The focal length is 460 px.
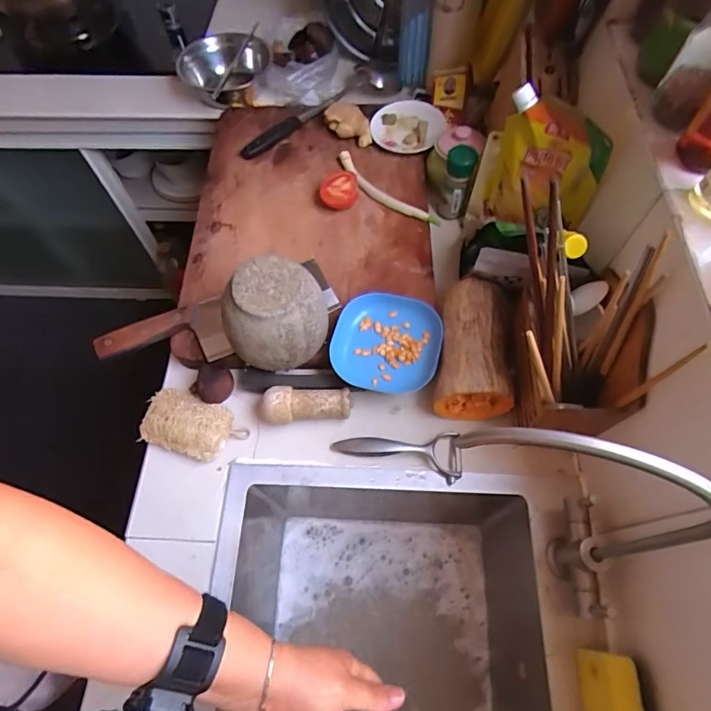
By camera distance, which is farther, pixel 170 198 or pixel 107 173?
pixel 170 198

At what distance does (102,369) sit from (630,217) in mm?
1779

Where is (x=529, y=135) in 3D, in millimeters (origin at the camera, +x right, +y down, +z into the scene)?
(190, -241, 501)

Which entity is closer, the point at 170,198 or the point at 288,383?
the point at 288,383

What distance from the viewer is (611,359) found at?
0.44 m

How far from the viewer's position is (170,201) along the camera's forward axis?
1239 mm

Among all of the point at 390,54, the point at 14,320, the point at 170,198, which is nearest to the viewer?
the point at 390,54

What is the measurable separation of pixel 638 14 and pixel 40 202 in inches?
51.07

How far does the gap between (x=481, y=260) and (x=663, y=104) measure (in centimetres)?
20.9

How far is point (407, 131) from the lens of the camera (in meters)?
0.73

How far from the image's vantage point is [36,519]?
27.2cm

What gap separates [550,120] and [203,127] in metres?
0.67

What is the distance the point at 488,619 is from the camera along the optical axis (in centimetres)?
64.1

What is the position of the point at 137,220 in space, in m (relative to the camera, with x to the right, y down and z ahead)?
(-0.575, -0.357, 1.207)

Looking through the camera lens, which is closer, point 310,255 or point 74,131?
point 310,255

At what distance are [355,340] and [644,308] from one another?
309 millimetres

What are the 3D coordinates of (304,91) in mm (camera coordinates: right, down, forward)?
(-91, -475, 823)

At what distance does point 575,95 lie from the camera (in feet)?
1.83

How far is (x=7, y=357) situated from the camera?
5.378 feet

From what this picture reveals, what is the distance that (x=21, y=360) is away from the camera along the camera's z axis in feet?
5.41

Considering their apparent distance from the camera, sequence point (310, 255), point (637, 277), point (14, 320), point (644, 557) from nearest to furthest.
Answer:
point (637, 277) < point (644, 557) < point (310, 255) < point (14, 320)

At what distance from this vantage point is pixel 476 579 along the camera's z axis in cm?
65.9

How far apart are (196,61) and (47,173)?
472 mm
